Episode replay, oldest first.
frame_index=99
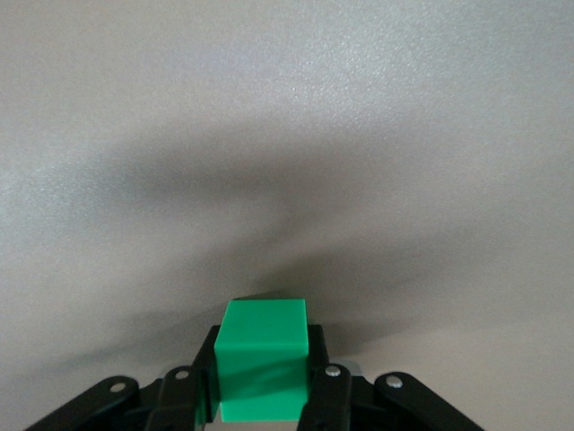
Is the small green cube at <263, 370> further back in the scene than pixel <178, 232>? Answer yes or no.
no
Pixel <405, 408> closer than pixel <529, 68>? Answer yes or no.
yes
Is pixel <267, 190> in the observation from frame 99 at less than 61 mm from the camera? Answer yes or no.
no
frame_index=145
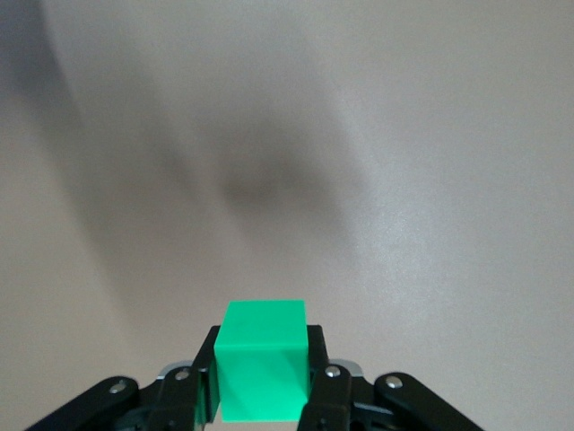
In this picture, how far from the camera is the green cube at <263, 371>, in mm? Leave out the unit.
124
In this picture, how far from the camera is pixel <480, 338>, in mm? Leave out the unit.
306
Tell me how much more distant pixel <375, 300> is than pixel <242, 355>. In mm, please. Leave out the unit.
193
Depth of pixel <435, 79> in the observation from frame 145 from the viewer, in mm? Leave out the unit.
289
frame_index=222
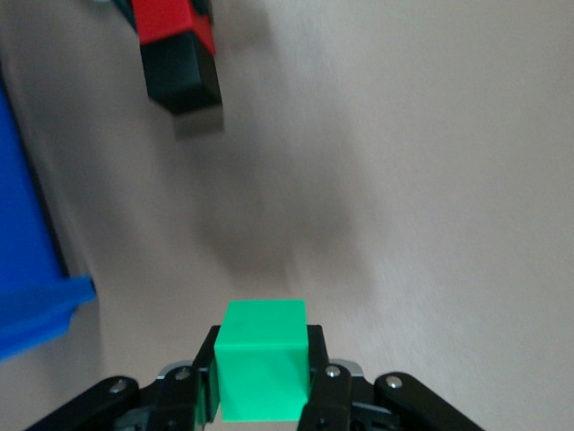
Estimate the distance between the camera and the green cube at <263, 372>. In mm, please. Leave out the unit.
125
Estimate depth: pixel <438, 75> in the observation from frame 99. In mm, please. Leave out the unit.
131
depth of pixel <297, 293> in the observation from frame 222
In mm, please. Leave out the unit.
225
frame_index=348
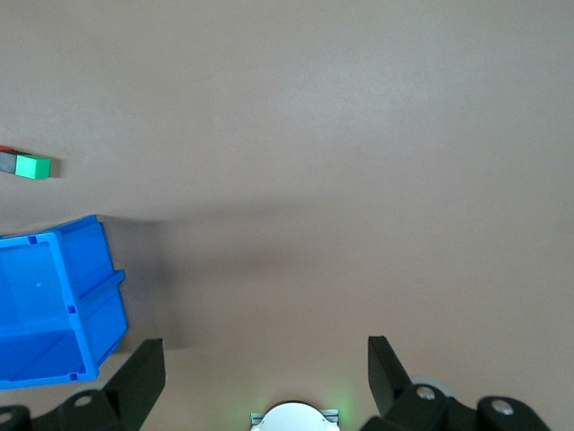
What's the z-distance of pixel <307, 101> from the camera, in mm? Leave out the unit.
591
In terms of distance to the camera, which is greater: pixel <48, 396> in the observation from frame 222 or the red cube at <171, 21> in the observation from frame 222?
pixel <48, 396> in the observation from frame 222
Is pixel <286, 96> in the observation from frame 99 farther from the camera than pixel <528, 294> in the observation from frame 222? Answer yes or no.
no
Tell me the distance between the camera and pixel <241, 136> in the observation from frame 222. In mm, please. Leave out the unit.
231
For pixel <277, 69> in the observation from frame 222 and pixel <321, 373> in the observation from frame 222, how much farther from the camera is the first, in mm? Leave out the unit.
113
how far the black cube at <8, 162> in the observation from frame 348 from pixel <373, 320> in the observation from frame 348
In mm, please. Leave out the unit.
724
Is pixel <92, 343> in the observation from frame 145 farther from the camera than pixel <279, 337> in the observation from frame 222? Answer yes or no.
yes
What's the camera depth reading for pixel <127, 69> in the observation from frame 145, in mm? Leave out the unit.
329
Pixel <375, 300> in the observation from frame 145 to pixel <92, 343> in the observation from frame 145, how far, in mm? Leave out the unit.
299
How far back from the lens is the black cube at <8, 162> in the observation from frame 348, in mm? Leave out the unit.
603
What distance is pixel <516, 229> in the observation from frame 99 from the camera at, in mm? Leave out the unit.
147
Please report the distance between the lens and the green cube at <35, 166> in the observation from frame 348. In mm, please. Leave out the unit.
599
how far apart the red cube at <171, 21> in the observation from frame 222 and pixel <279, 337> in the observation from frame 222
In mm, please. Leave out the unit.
183
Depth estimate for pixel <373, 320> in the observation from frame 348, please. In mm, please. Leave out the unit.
675
